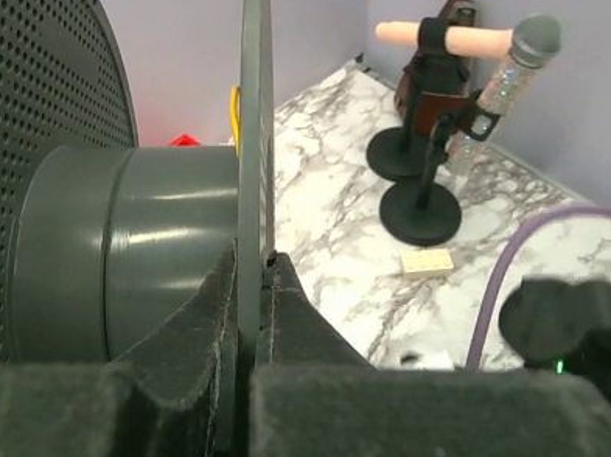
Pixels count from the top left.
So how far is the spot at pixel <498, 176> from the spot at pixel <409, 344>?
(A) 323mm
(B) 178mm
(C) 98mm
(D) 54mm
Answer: (A)
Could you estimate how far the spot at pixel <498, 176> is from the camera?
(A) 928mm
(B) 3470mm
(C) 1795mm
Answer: (A)
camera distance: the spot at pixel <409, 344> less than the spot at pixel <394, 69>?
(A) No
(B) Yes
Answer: (B)
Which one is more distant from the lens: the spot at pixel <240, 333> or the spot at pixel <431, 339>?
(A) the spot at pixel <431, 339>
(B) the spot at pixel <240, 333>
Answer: (A)
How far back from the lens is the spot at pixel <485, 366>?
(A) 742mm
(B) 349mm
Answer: (A)
